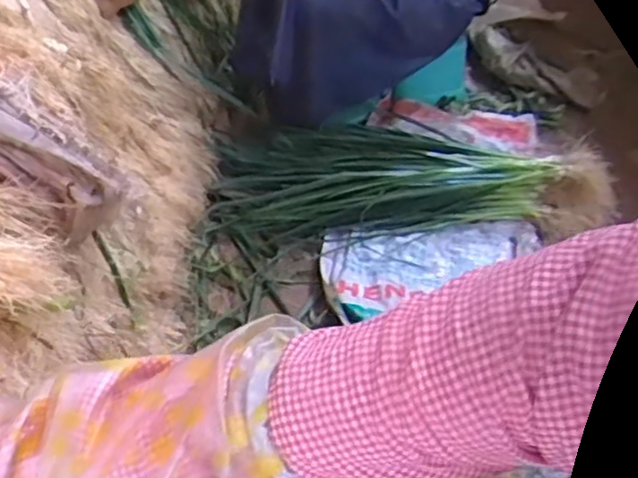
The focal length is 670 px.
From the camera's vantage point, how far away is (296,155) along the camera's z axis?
1.51m

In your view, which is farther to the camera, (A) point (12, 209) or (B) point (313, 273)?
(B) point (313, 273)

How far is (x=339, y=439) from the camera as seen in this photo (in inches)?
12.55

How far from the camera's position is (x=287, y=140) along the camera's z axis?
1.54 m

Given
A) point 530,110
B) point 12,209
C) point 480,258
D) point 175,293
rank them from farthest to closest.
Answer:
point 530,110
point 480,258
point 175,293
point 12,209

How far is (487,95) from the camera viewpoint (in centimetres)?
186.5

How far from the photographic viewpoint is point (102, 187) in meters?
0.71

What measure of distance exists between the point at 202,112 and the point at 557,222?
818mm

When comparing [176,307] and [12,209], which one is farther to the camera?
[176,307]

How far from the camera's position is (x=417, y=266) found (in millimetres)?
1321

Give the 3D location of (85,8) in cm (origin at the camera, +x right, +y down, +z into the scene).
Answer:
(-41.2, -40.8, 118.0)

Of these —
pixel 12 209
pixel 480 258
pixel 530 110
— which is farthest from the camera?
pixel 530 110

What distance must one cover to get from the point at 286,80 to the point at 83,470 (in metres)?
1.31

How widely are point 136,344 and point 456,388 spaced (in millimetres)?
826

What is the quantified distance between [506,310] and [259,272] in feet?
3.44

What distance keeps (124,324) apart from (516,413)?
830mm

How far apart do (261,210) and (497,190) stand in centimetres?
51.3

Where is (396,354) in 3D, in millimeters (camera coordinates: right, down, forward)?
(36, 54, 312)

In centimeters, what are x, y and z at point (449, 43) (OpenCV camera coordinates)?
(31.7, -47.6, 162.3)

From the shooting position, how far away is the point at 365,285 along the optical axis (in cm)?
124.5

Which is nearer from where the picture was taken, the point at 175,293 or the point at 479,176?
the point at 175,293

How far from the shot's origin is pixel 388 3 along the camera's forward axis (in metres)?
1.46

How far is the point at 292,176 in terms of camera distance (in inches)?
57.95
